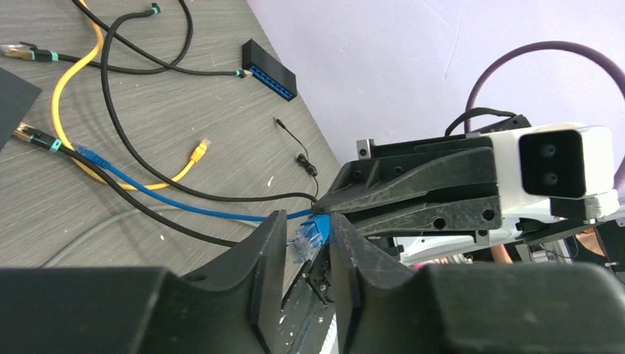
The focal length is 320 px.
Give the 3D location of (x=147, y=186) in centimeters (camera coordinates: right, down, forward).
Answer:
(-19.8, 1.0, 37.9)

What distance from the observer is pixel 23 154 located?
29.5 cm

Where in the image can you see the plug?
(308, 240)

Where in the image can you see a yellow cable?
(56, 98)

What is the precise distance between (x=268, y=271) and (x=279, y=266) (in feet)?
0.090

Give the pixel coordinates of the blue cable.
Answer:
(191,210)

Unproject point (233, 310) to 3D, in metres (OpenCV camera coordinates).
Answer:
(-0.013, 0.022, 0.054)

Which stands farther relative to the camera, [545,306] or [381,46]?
[381,46]

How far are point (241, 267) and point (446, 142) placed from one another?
7.12 inches

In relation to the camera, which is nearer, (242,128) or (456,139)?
(456,139)

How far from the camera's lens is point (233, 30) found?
0.658 m

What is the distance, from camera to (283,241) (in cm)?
13.3

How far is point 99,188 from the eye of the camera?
33.9 cm

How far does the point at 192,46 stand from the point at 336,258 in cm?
54.2

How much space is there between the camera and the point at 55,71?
1.130 feet

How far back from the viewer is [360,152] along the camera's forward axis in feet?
0.833

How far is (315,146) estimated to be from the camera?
0.764 m

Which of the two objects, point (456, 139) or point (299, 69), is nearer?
point (456, 139)

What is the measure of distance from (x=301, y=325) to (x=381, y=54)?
589mm

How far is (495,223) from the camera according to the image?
0.201 metres
